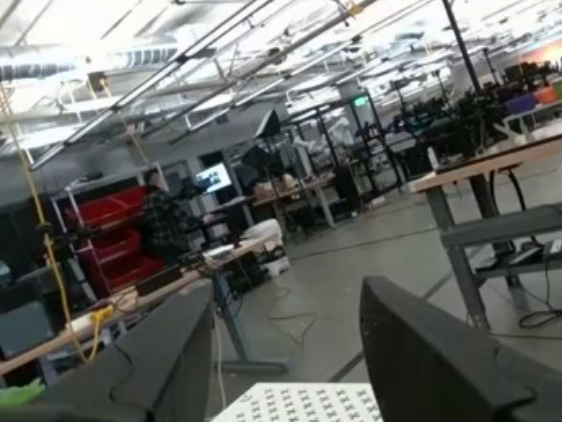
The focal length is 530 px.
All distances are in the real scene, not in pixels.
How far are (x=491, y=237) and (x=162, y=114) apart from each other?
3.629 m

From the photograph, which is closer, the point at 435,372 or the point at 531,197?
the point at 435,372

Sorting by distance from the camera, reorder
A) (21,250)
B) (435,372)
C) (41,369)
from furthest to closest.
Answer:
(21,250) → (41,369) → (435,372)

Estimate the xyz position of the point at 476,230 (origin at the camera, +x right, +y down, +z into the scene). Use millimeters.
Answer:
(925, 93, 2609)

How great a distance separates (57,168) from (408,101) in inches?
139.39

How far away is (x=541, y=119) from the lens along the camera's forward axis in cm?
253.8

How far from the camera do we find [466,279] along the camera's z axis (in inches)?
107.39

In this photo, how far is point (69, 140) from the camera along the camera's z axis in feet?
16.034

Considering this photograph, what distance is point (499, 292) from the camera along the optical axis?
3.023 meters

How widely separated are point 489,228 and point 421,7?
332.3cm

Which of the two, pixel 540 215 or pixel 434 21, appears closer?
pixel 540 215

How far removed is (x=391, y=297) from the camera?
9.7 cm

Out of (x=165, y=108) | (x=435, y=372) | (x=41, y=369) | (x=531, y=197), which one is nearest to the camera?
(x=435, y=372)

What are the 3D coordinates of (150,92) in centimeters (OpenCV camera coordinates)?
(-131.5, -119.4, 517.5)

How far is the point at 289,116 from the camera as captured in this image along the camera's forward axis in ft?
17.902

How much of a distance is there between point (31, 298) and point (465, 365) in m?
2.536

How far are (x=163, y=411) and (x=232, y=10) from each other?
17.729 ft

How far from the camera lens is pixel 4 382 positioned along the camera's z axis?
201.5 cm

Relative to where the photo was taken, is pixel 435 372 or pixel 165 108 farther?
pixel 165 108

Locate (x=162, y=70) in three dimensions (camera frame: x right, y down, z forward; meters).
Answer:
(-1.161, -1.360, 5.013)

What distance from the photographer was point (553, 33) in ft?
14.393

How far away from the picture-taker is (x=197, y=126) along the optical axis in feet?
17.540

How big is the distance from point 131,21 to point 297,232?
271.2 cm
